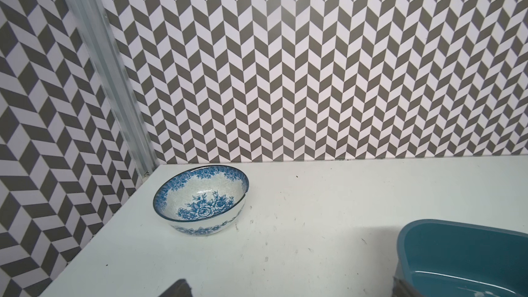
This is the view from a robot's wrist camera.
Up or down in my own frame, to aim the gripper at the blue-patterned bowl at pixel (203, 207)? Go down.
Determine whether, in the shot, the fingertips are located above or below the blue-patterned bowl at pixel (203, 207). The fingertips appear below the blue-patterned bowl at pixel (203, 207) in the shot.
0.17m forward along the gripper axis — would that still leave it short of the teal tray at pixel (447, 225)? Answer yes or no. No
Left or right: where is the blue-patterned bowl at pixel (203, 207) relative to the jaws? Left, judging by the image.
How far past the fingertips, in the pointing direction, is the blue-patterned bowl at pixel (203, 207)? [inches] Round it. About 8in, forward only.
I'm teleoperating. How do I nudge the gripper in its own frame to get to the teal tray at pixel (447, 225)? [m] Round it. You'd move 0.18m to the right, 0.07m down and 0.11m forward.
